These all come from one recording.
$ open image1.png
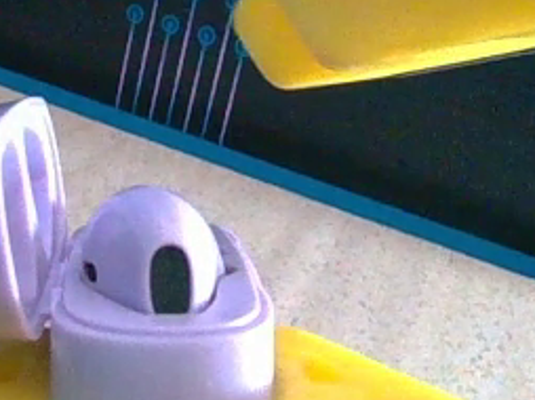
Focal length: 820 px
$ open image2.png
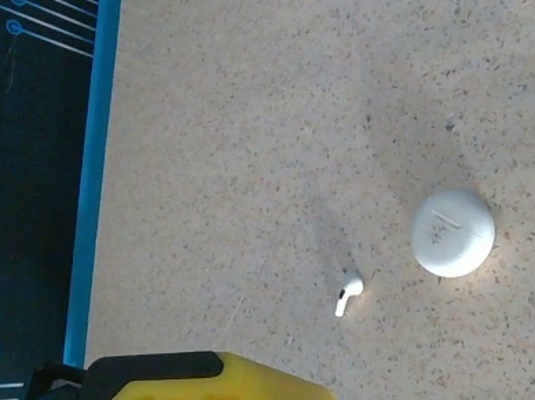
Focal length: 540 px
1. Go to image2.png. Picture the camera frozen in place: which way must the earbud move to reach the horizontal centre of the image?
left
